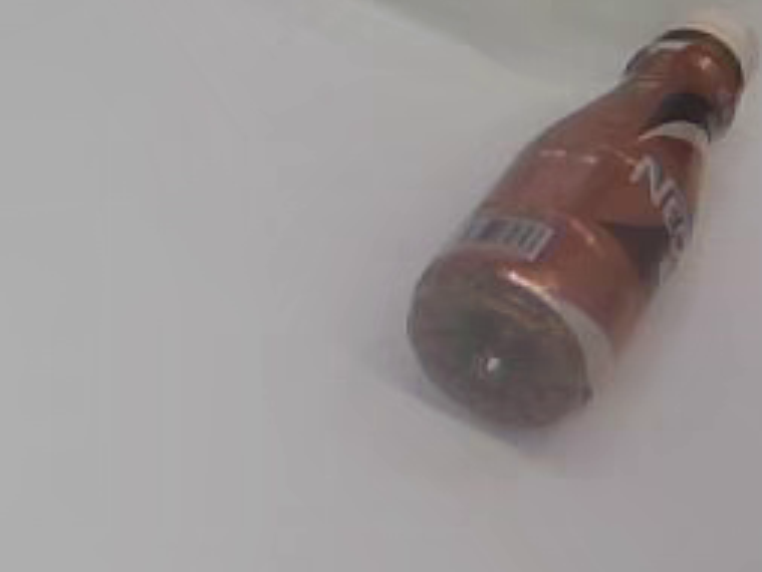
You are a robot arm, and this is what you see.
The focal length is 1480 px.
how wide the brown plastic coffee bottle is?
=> 5.2 cm
